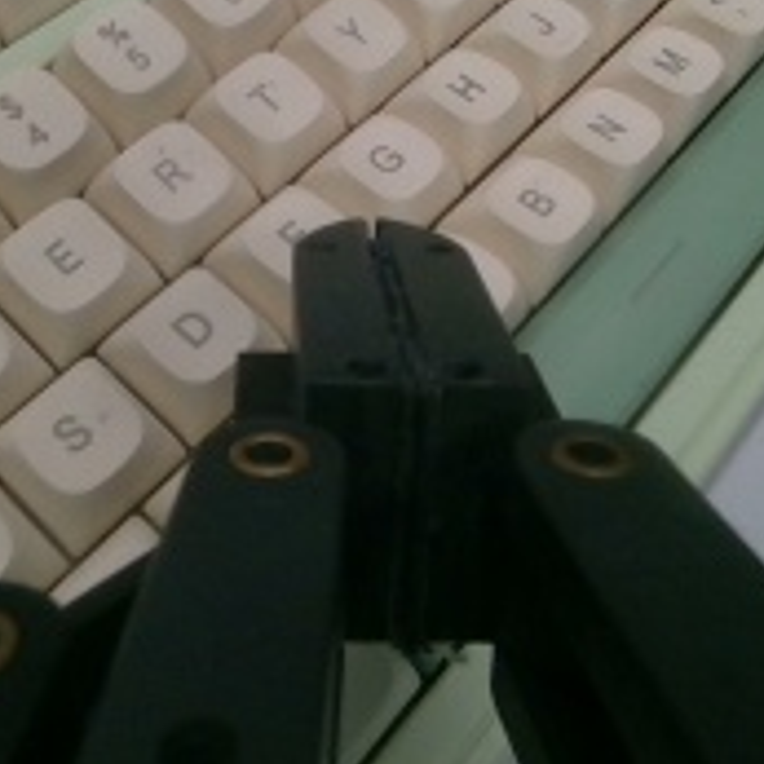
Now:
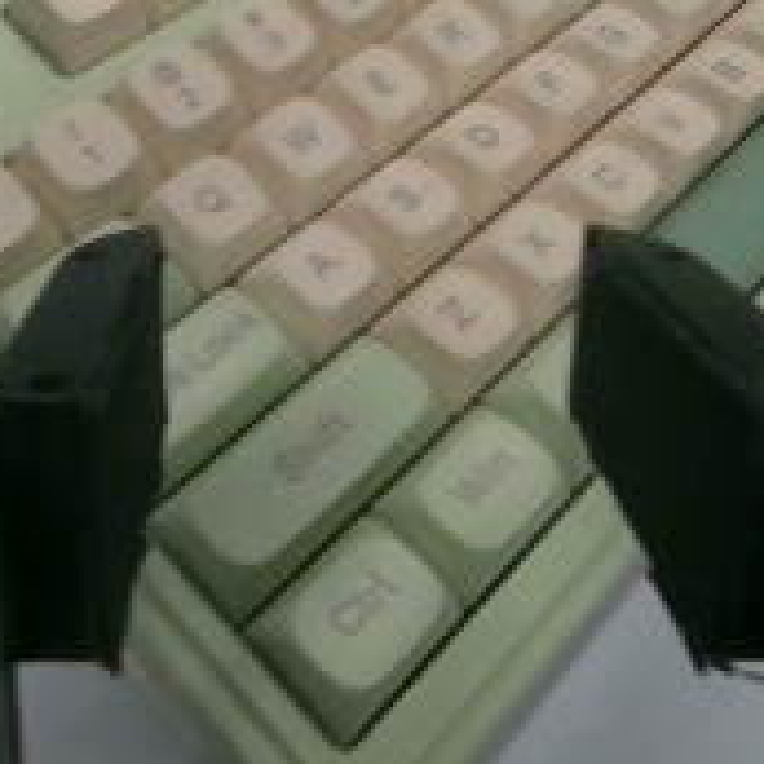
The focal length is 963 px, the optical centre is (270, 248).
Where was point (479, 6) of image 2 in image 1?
[210, 133]
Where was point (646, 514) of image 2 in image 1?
on the gripper
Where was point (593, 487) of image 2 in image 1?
out of view
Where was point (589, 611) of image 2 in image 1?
out of view
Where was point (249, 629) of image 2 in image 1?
out of view
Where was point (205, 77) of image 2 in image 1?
out of view
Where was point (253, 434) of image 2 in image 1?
out of view
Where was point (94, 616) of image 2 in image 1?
on the gripper
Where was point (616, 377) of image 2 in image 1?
on the gripper
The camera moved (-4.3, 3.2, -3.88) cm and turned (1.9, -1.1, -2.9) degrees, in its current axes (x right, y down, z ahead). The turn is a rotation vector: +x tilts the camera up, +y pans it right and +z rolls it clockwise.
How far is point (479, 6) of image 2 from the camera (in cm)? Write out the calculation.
Match in image 1: (210, 133)
Lens distortion: small
Without the rotation = (210, 133) rotated by (-1.9, 1.1, 2.9) degrees = (234, 163)
Parallax in x = 234 − 479 = -245 px
Pixels from centre = 234 − 270 = -36 px
Depth = (focal length × move right − pixels from centre × move ahead) / parallax = (963 × (-4.3) − (-36) × (-3.88)) / (-245) = (-4140.9 − 139.68) / (-245) = -4280.58 / (-245) = 17.5 cm
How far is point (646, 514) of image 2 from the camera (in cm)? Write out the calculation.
Match in image 1: it moves with the camera, so can't triangulate
Depth ≈ 8.3 cm
